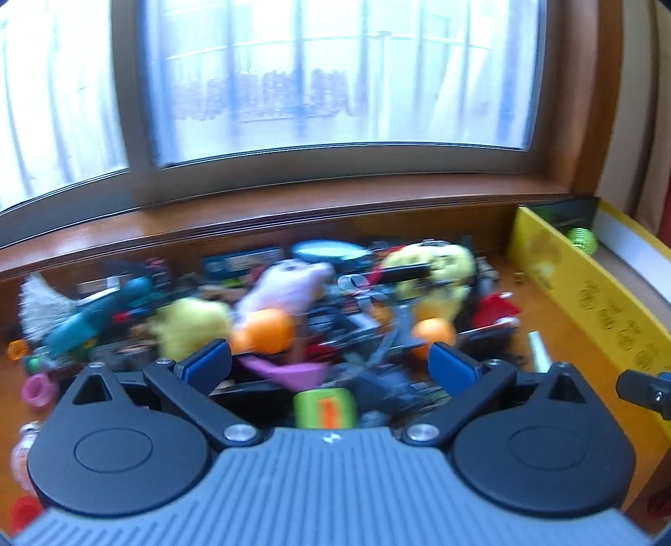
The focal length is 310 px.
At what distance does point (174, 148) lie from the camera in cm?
36.9

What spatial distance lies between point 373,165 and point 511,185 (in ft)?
0.807

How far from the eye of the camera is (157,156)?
0.355 meters

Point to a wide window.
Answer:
(335, 84)

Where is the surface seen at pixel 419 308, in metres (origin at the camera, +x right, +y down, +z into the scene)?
(0.085, 0.039, 0.302)

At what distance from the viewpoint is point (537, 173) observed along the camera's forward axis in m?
0.534

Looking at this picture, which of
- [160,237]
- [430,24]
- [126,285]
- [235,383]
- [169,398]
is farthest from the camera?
[430,24]

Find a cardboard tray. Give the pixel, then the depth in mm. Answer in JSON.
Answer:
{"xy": [595, 303], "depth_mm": 295}

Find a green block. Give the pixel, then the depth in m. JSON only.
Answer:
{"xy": [325, 407], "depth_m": 0.218}

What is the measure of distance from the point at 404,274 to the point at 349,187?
163 mm

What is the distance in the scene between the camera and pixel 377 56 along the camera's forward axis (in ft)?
1.233

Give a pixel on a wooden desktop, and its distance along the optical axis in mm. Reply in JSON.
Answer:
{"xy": [545, 303], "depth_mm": 371}

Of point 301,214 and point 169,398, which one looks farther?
point 301,214

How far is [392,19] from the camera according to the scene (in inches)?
13.60

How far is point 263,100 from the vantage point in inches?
14.71

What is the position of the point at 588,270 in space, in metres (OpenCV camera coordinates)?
(0.322, 0.003, 0.299)

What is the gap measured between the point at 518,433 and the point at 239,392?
0.683 feet

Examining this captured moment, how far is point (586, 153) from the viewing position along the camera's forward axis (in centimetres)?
41.8

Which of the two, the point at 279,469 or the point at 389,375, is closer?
the point at 279,469

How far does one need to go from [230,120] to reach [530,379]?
0.428 metres

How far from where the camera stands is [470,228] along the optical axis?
1.397ft
